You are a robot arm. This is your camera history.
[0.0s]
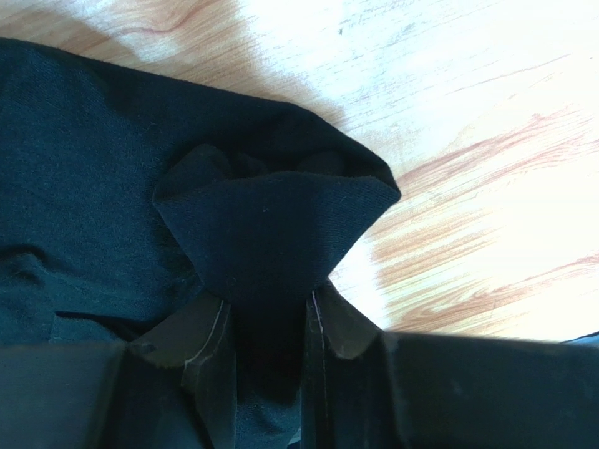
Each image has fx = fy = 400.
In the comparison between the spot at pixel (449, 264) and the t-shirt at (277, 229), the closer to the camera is the t-shirt at (277, 229).
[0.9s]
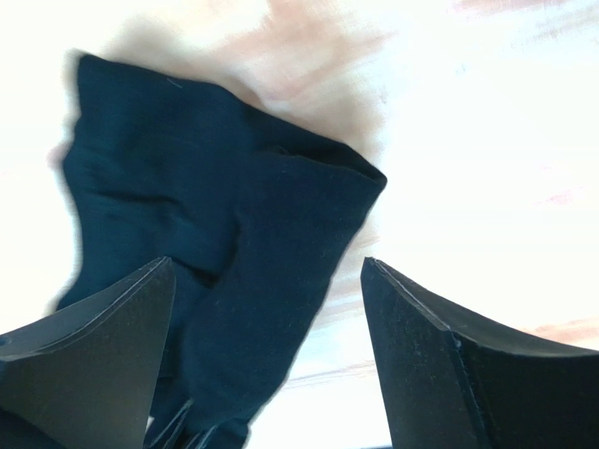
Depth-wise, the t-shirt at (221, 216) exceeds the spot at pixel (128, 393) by 14.5 centimetres.
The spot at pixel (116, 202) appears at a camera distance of 25.2 centimetres.
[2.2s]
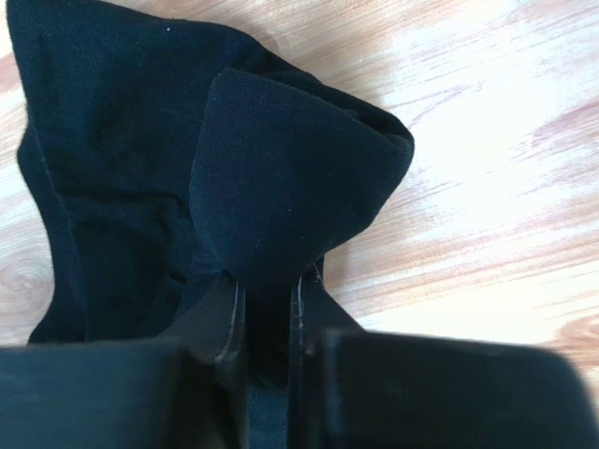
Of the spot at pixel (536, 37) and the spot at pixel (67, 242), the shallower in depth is the spot at pixel (536, 37).
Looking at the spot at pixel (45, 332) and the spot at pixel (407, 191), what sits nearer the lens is the spot at pixel (407, 191).
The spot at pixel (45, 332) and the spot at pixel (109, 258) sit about 6.9 centimetres from each other.
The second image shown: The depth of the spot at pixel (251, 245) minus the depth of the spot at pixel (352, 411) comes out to -5.7 centimetres.
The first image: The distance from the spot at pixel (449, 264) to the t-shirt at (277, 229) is 12.1 centimetres.
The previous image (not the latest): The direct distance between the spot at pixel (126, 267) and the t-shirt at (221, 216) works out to 8.4 centimetres.
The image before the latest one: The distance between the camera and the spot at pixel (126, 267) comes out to 27.1 centimetres.
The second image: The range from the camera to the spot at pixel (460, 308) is 9.8 centimetres.
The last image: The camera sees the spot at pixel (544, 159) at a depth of 15.9 centimetres.
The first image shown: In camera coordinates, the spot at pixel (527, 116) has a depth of 16.1 centimetres.
